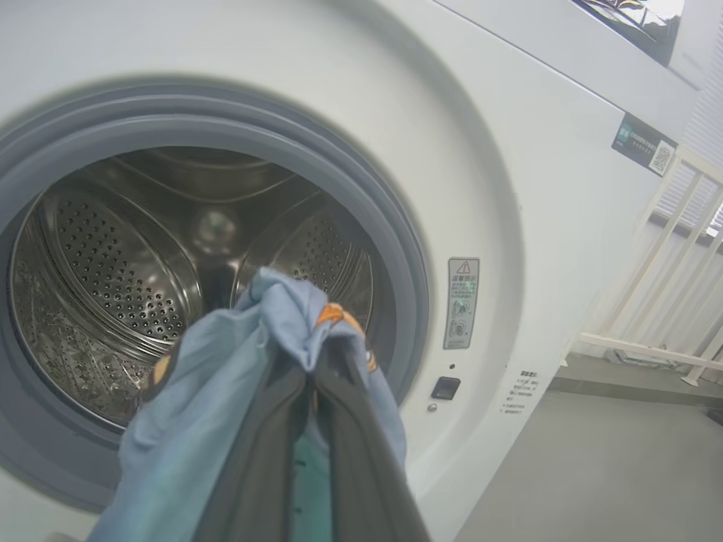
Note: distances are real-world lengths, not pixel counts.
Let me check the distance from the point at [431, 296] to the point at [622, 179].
15.6 cm
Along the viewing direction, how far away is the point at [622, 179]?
27.0 cm
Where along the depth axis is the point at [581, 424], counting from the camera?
125.6 cm
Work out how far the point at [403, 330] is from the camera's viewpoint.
27.5 cm
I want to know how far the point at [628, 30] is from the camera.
22.9 cm
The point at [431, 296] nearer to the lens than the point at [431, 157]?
no
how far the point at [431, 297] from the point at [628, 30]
20.6 cm
